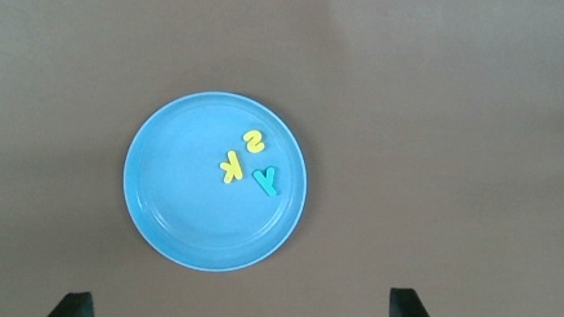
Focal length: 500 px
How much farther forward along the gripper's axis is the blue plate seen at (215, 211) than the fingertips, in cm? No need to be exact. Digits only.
39
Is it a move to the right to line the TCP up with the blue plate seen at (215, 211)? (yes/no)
No
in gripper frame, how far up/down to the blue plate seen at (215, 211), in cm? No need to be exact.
9 down
